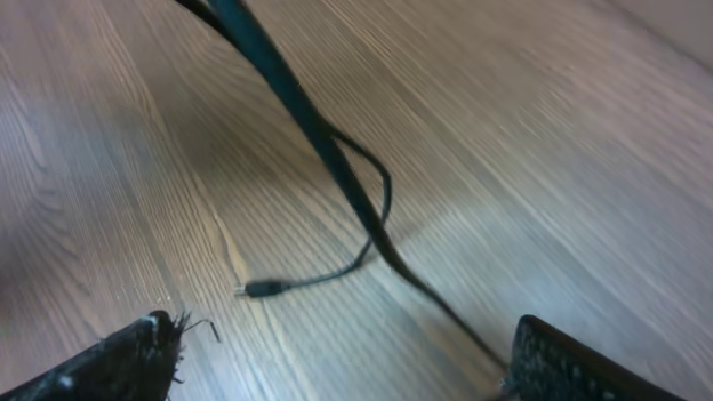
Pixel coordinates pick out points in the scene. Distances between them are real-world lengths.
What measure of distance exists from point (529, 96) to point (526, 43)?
1.94 inches

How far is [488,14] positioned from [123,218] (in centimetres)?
42.0

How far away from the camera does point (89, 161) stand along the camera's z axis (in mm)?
434

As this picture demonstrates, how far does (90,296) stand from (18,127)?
0.29 m

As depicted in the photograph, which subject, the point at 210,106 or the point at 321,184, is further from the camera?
the point at 210,106

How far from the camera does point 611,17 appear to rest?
11.67 inches

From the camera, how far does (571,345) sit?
75 millimetres

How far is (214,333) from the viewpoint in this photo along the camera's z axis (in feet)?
1.09

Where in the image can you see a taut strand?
(333,165)

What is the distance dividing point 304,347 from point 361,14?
0.32 metres

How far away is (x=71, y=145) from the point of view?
17.73 inches

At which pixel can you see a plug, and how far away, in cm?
(259, 291), 32.9 cm

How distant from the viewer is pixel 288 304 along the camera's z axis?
319 mm

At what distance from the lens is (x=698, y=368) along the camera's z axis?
0.23 meters

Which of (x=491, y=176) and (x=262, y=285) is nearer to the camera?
(x=491, y=176)

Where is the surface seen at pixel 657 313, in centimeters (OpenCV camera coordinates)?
(19.6, 7.4, 24.3)

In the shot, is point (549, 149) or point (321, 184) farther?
point (321, 184)

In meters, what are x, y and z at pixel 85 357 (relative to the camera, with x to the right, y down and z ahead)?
(-0.050, 0.029, 0.067)

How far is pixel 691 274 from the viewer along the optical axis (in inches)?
9.55
